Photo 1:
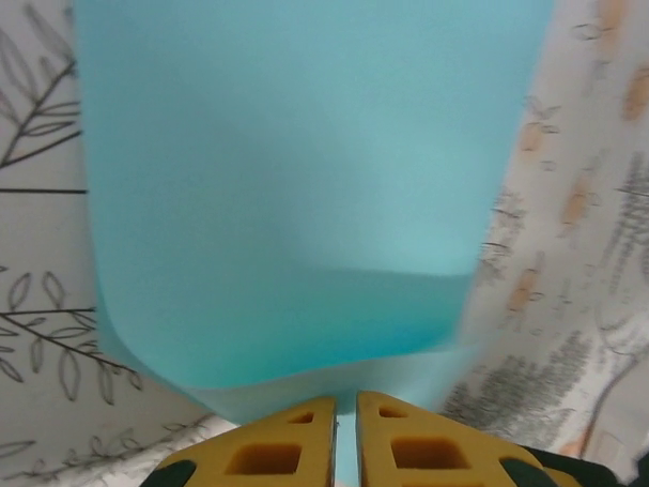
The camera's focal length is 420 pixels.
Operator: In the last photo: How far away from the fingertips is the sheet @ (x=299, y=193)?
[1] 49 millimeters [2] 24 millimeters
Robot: [1]
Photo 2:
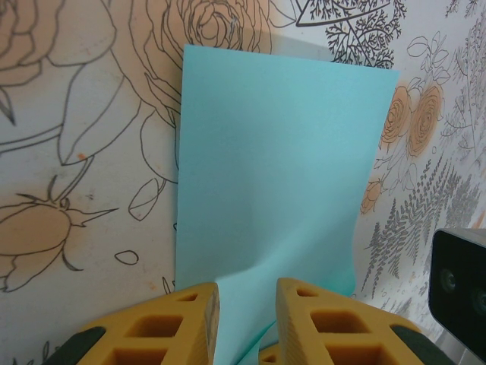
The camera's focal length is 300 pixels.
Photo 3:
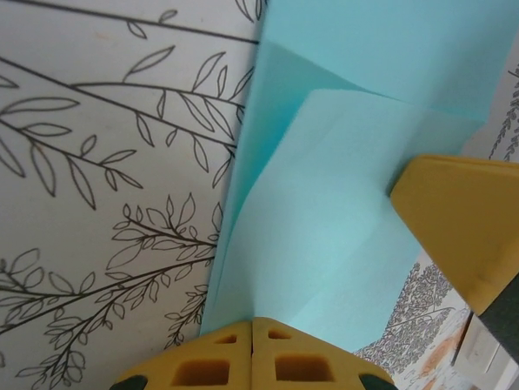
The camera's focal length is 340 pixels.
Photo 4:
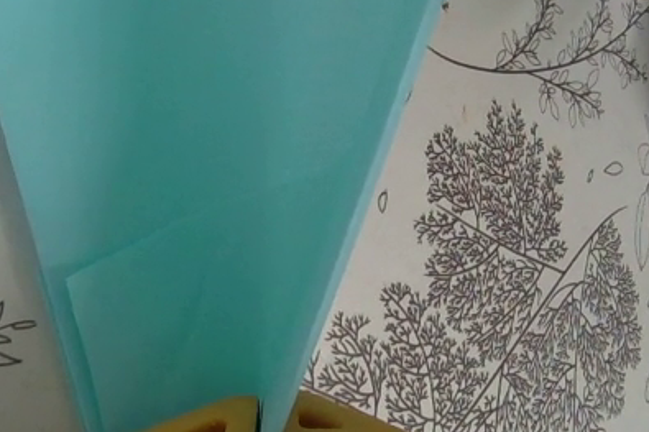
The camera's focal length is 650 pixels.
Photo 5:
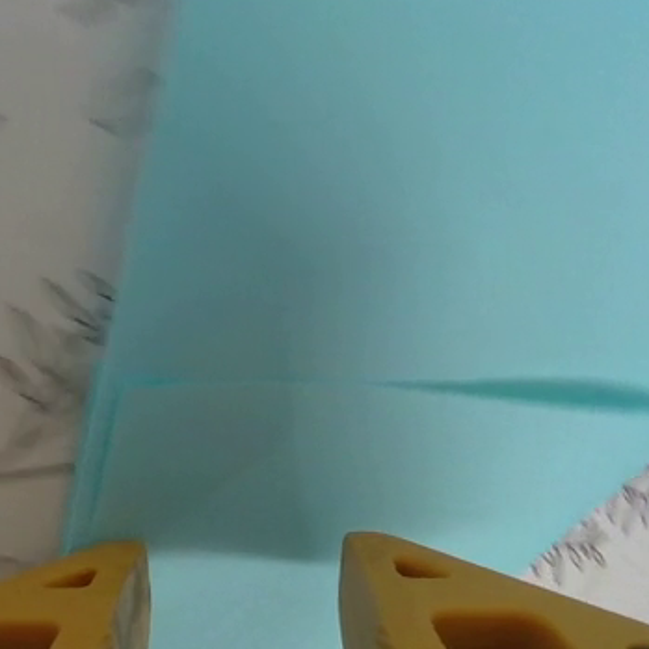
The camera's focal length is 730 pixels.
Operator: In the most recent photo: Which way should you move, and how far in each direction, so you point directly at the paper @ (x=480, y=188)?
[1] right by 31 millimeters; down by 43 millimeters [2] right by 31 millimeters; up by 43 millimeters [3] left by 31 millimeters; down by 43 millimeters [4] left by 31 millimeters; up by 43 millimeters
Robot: [2]
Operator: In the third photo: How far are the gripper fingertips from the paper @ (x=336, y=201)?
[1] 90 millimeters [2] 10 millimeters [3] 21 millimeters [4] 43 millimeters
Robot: [4]
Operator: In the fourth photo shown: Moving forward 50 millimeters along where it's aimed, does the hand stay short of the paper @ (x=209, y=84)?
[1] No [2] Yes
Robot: [1]
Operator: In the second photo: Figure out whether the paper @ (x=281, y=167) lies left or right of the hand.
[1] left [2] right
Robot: [2]
